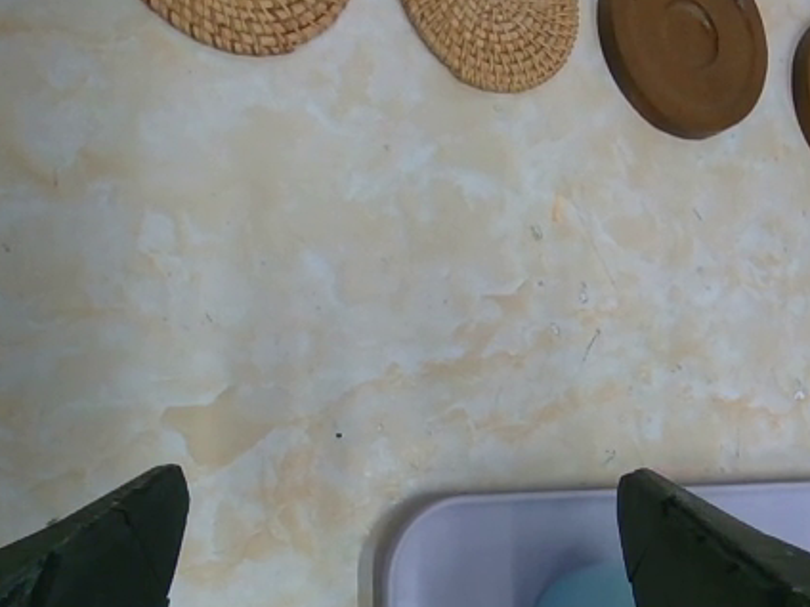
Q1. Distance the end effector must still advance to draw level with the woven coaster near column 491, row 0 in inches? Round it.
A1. It's 11in.

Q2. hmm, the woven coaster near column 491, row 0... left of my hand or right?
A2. Looks like right.

